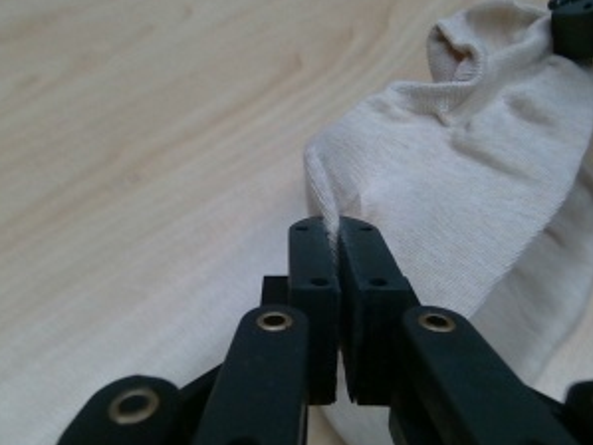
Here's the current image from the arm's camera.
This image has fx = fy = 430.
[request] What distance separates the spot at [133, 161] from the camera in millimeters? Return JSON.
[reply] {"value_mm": 220}
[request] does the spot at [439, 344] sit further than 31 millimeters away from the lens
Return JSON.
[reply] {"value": true}
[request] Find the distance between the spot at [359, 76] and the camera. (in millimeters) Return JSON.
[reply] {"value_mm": 270}
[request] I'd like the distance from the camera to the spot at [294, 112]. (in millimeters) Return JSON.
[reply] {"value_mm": 247}
